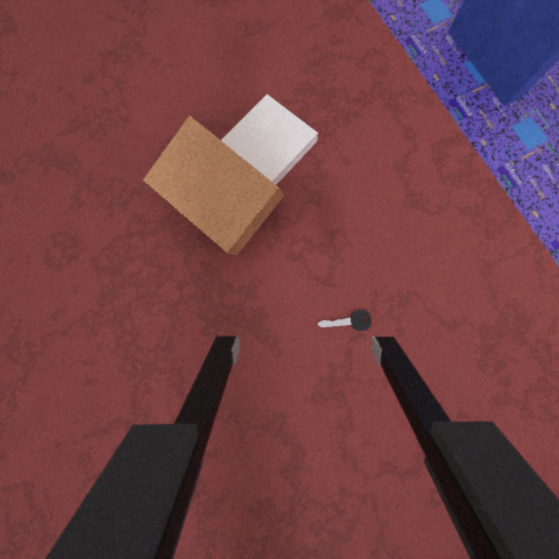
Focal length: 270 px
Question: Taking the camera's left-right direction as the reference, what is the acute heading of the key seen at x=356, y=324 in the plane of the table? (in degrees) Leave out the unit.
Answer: 4

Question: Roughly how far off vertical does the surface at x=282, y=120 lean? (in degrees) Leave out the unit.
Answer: 90

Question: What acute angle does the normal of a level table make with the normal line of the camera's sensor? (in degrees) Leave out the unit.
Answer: 11

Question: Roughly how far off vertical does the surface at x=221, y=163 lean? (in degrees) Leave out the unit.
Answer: 77

